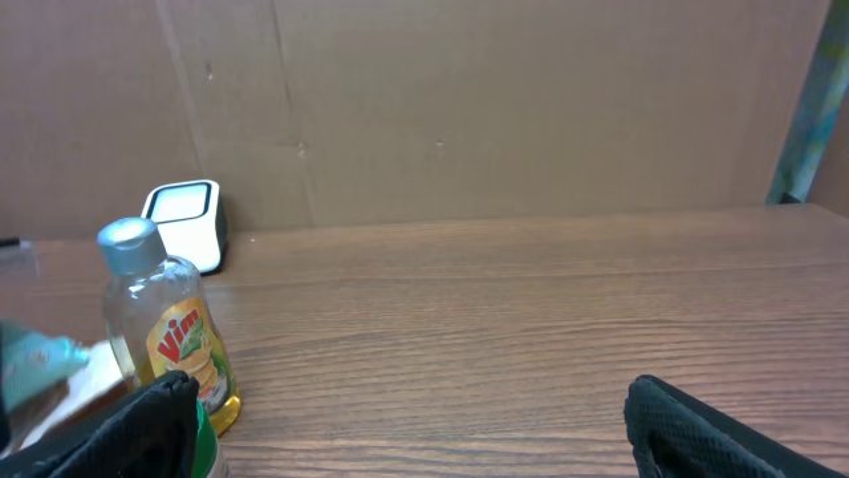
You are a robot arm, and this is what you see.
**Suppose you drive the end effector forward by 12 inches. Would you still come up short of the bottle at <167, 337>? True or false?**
False.

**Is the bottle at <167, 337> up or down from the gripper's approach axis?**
Down.

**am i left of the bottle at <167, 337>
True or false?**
False.

